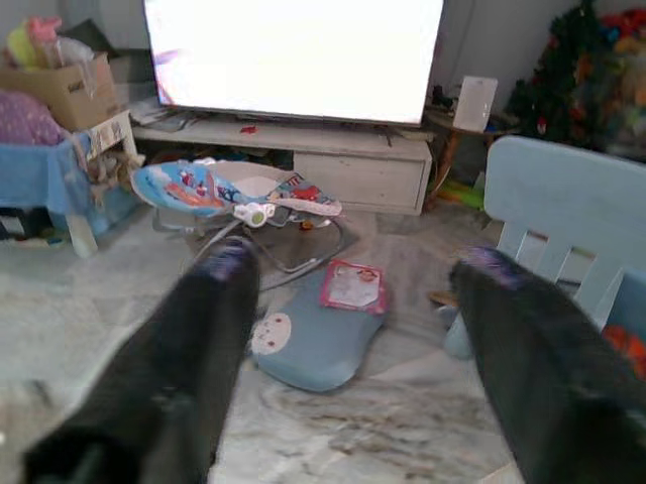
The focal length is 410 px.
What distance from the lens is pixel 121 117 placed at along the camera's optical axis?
1534 millimetres

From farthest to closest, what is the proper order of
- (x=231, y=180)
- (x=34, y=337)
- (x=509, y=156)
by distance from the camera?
1. (x=231, y=180)
2. (x=34, y=337)
3. (x=509, y=156)

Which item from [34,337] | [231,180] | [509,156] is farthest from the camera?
[231,180]

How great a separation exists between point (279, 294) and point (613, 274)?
34.19 inches

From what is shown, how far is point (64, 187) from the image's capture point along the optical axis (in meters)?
1.248

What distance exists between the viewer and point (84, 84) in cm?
133.3

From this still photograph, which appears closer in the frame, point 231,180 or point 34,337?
point 34,337

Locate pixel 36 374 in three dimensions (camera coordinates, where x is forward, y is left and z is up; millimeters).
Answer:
(1024, 712, -341)

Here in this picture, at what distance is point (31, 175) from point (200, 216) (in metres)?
0.576

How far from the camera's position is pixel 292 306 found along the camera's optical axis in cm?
117.1

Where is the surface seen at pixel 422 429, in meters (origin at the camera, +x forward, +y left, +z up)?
(0.944, -0.231, -0.441)

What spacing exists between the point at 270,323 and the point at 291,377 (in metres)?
0.163

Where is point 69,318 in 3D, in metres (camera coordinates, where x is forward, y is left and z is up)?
(1.185, 0.732, -0.232)

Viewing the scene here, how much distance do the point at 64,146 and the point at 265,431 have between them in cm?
101.3

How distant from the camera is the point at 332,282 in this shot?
4.047 ft

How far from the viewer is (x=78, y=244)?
55.22 inches

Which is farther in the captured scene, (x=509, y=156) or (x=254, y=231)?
(x=254, y=231)

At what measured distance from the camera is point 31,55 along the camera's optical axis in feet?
4.116

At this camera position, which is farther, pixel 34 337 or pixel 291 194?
pixel 291 194

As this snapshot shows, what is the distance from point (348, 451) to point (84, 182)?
44.86 inches

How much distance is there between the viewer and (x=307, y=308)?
1.155m

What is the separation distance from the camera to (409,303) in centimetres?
129.3

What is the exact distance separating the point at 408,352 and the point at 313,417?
1.076ft
